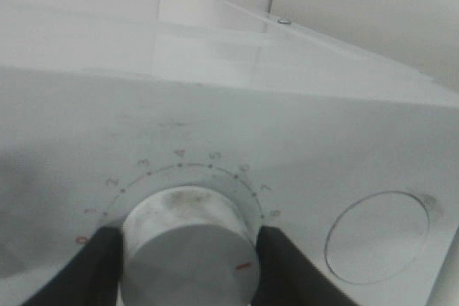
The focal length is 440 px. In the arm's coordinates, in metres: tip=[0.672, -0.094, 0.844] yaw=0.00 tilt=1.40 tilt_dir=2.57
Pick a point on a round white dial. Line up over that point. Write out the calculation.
Round white dial: at (186, 266)
Spot straight below the gripper: (338, 262)
Error right in the picture: about 0.016 m (measured in the arm's xy plane; from this camera angle, the point appears left of the landing spot)
Error up in the picture: about 0.000 m
Picture right, in the arm's axes = (cos(yaw), sin(yaw)) = (cos(0.00), sin(0.00)) = (1.000, 0.000)
Picture up, in the arm's axes = (-sin(yaw), cos(yaw)) = (0.000, 1.000)
Move = error right * picture right + error up * picture up = 0.016 * (1.000, 0.000) + 0.000 * (0.000, 1.000) = (0.016, 0.000) m
New position = tip + move = (0.672, -0.094) + (0.016, 0.000) = (0.688, -0.094) m
Distance to move = sqrt(0.016^2 + 0.000^2) = 0.016 m
Lined up before moving (within 0.02 m)? 0.016 < 0.02, so yes
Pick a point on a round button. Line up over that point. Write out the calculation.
Round button: at (378, 237)
Spot straight below the gripper: (338, 262)
Error right in the picture: about 0.003 m
Error up in the picture: about 0.007 m
Picture right, in the arm's axes = (cos(yaw), sin(yaw)) = (cos(0.00), sin(0.00)) = (1.000, 0.000)
Picture up, in the arm's axes = (-sin(yaw), cos(yaw)) = (0.000, 1.000)
Move = error right * picture right + error up * picture up = 0.003 * (1.000, 0.000) + 0.007 * (0.000, 1.000) = (0.003, 0.007) m
New position = tip + move = (0.672, -0.094) + (0.003, 0.007) = (0.675, -0.087) m
Distance to move = sqrt(0.003^2 + 0.007^2) = 0.008 m
Lined up before moving (within 0.02 m)? 0.008 < 0.02, so yes
